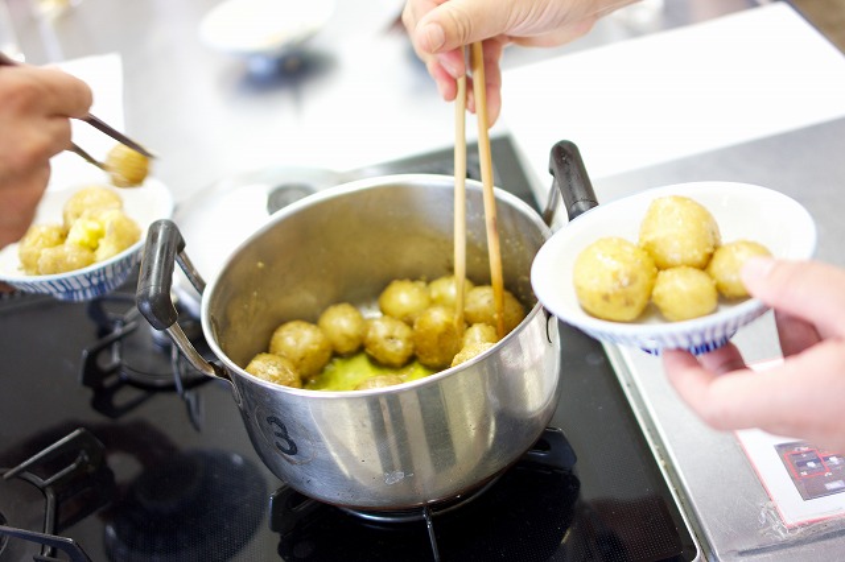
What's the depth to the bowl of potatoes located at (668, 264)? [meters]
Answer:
0.646
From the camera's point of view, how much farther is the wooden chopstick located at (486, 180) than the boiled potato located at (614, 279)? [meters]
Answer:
0.105
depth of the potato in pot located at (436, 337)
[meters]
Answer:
0.790
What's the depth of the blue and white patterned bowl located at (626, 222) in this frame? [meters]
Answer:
0.679
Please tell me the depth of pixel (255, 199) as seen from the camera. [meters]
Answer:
0.907
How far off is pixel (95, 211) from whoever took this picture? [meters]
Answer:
0.852
